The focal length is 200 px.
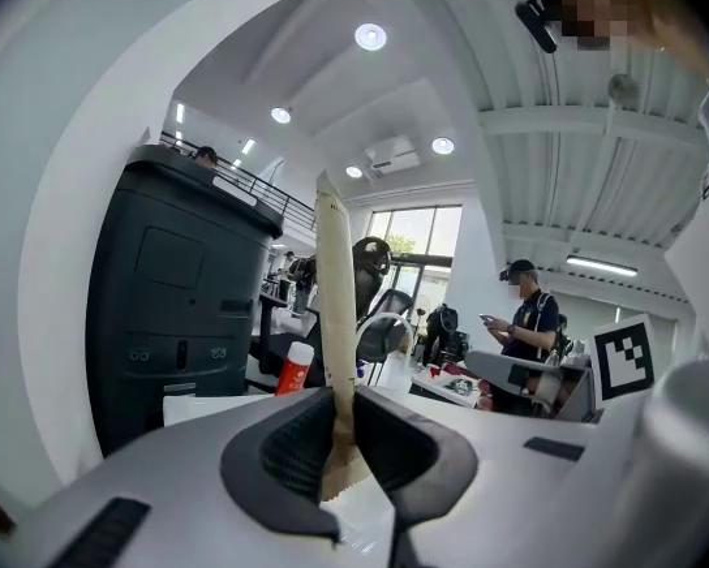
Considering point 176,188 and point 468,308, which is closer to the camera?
point 176,188

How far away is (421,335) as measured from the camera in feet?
13.816

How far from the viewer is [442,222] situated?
5.015 meters

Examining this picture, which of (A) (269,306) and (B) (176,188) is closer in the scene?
(B) (176,188)

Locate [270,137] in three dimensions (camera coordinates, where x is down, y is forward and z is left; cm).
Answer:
(-401.4, 440.5, 220.0)

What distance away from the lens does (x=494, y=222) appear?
2.288 m

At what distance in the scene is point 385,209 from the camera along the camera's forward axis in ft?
20.370

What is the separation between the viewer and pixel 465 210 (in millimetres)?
4426

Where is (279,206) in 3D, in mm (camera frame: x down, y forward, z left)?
(-2258, 5259, 2126)

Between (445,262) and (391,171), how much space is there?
300.7cm

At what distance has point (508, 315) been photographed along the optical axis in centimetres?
340.2

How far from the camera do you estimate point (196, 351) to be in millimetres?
435

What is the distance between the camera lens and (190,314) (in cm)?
41.4

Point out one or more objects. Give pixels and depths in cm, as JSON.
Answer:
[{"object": "beige tube", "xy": [336, 302], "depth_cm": 10.4}]

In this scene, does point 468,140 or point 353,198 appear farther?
point 353,198

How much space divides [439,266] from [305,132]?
518.7 centimetres

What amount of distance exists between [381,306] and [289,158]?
565.5cm

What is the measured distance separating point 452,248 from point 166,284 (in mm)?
5305
